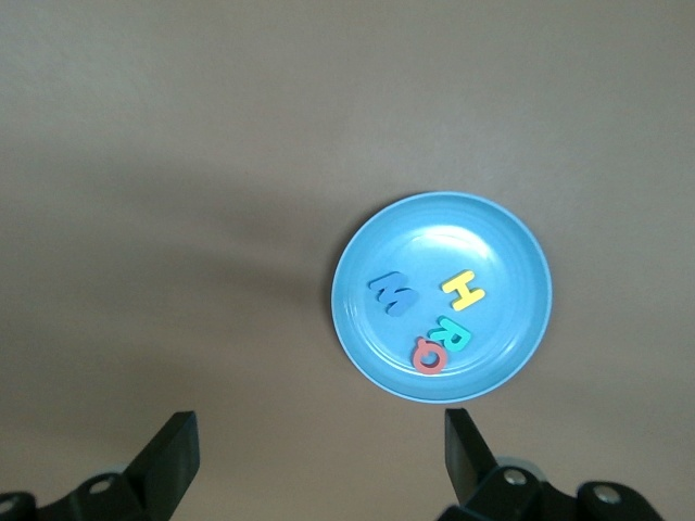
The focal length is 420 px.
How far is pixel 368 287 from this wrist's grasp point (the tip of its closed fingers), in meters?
0.23

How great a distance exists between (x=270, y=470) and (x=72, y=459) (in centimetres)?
21.4

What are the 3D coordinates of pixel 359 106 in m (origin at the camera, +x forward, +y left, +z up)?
(0.370, -0.009, 0.137)

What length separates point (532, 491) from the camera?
98mm

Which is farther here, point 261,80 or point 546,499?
point 261,80

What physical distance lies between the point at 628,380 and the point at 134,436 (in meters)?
0.50

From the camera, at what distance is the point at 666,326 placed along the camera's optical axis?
39.5 centimetres

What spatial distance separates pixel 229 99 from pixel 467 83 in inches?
8.25

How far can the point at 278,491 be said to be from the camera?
1.455 feet

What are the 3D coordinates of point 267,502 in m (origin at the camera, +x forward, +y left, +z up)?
(0.446, 0.088, -0.257)

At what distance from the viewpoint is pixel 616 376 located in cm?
40.6

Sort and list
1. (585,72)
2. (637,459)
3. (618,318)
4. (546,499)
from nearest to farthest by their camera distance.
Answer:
1. (546,499)
2. (585,72)
3. (618,318)
4. (637,459)

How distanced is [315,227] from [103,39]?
0.25 meters

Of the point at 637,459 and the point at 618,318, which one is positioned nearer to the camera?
the point at 618,318

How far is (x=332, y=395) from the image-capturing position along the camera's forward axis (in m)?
0.42

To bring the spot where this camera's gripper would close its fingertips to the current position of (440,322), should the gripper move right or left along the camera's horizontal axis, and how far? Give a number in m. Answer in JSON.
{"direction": "right", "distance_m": 0.095}

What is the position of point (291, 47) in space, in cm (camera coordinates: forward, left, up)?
(36.3, 5.1, 18.7)

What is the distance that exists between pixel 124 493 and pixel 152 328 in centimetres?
34.4

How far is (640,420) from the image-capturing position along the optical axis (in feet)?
1.36

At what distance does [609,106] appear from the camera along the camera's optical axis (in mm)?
363

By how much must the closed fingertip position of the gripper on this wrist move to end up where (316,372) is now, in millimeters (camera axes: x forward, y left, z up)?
(253, 22, -50)

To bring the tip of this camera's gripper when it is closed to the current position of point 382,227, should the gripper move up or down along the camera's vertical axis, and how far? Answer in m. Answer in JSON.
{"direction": "up", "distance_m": 0.091}

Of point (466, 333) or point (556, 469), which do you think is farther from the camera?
point (556, 469)

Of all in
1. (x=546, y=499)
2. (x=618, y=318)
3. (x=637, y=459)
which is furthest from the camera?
(x=637, y=459)

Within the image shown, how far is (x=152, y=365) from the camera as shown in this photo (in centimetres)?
42.2

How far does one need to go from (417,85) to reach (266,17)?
0.14m

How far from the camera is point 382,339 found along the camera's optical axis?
40.3 cm
